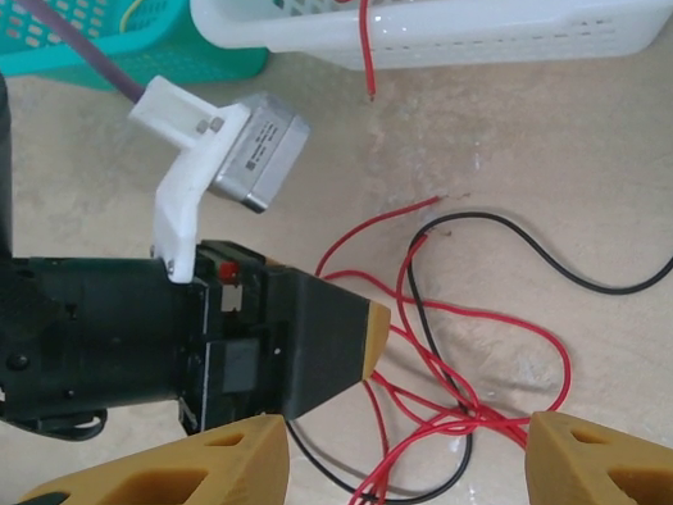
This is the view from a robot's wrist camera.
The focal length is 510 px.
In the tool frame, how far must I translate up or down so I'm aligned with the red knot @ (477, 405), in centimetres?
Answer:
down 12.0
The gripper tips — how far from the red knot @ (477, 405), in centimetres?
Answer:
18.5
